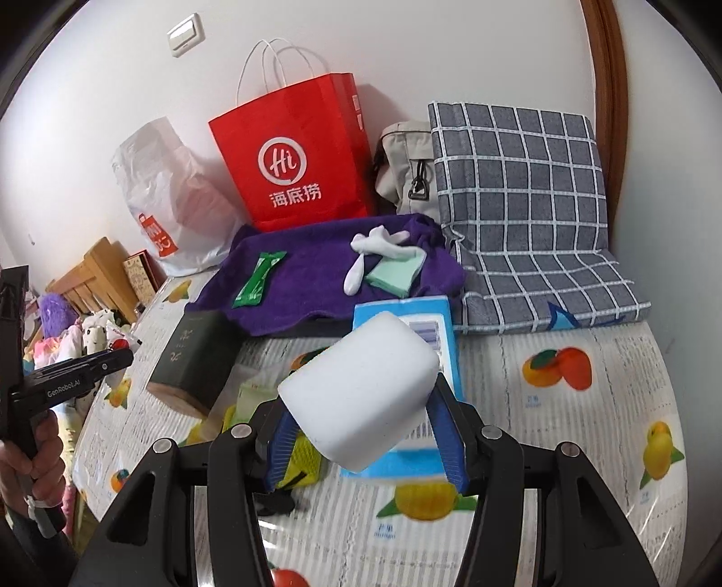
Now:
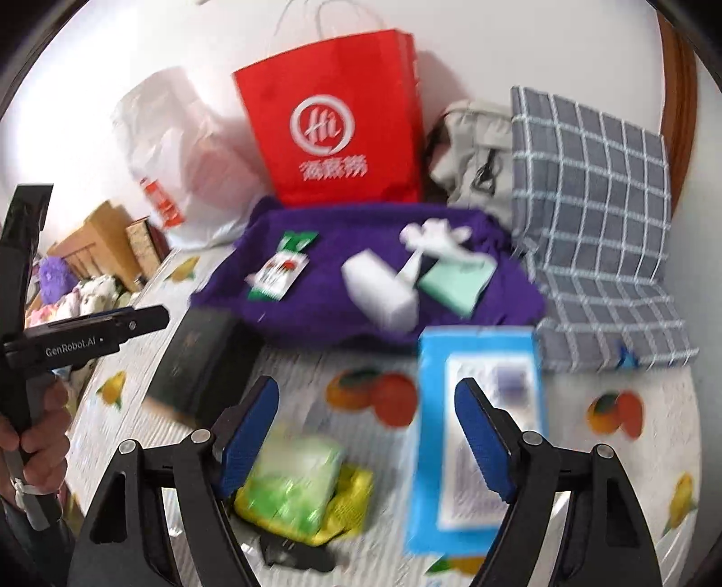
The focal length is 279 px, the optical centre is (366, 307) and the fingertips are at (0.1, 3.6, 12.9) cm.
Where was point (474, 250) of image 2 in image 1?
[410, 245]
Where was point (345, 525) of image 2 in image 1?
[303, 468]
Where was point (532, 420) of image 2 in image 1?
[443, 363]
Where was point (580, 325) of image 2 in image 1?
[508, 294]
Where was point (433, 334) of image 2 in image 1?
[362, 306]
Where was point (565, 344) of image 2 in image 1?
[493, 312]
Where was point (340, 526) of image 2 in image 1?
[299, 469]
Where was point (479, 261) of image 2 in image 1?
[411, 253]
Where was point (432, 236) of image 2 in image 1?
[373, 239]
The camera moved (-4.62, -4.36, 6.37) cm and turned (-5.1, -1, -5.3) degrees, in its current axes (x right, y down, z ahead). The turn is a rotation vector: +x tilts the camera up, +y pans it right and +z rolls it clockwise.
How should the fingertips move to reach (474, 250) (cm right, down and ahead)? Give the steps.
In image 1: (410, 245)
Lens distortion: too large to triangulate
Estimated depth ~ 30.1 cm
Right of the camera ~ 12.5 cm
Down from the camera ~ -6.6 cm
From the fingertips = (right, down, depth) - fingertips = (12.5, -6.6, 30.1) - (0.1, 3.6, 12.9) = (12.4, -10.2, 17.2) cm
Would the fingertips close on that exact spot? no
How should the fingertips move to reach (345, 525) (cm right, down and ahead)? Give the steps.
In image 1: (303, 468)
Lens distortion: too large to triangulate
Estimated depth ~ 15.3 cm
Right of the camera ~ -1.5 cm
Down from the camera ~ 15.5 cm
From the fingertips = (right, down, depth) - fingertips = (-1.5, 15.5, 15.3) - (0.1, 3.6, 12.9) = (-1.6, 11.9, 2.4) cm
Would the fingertips close on that exact spot? no
